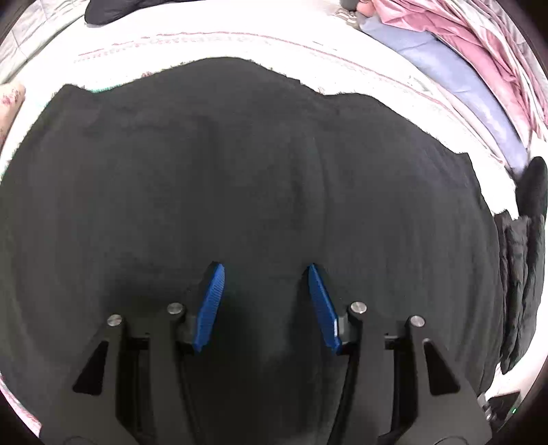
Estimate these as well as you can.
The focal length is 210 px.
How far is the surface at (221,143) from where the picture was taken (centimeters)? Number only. 13.7
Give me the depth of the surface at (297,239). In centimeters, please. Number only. 12.7
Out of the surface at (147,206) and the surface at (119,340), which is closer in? surface at (119,340)
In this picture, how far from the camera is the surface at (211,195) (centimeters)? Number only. 12.8
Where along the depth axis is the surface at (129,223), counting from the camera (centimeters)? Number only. 11.5
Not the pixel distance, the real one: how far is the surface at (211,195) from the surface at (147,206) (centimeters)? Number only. 4.3
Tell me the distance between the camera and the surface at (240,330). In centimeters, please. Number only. 10.9
